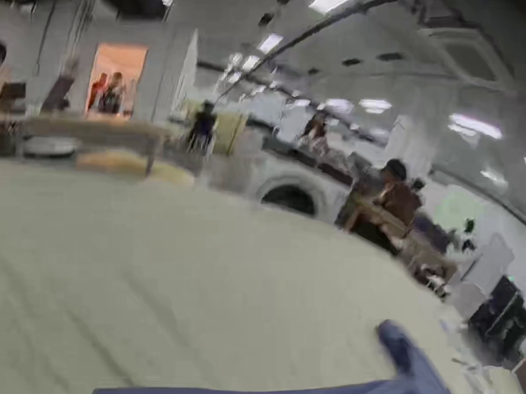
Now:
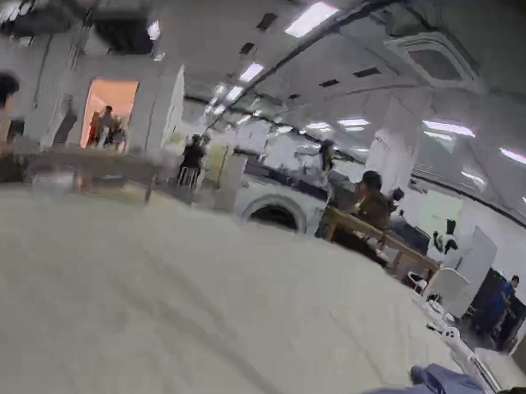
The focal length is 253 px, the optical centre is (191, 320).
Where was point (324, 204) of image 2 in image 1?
[348, 190]
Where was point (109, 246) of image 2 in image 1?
[76, 256]
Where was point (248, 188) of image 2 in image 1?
[265, 165]
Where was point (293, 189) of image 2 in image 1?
[314, 170]
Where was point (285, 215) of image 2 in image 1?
[304, 198]
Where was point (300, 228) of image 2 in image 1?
[318, 213]
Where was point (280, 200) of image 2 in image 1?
[299, 182]
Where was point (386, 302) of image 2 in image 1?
[411, 324]
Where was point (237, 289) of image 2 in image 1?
[245, 330]
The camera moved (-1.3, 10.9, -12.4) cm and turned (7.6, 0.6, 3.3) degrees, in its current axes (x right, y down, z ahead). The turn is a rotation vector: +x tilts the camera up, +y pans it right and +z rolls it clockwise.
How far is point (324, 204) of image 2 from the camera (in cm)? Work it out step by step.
Same point in image 1: (348, 190)
Lens distortion: too large to triangulate
Estimated depth ~ 129.3 cm
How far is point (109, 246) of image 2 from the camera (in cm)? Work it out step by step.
Same point in image 1: (76, 256)
Lens distortion: too large to triangulate
Estimated depth ~ 47.1 cm
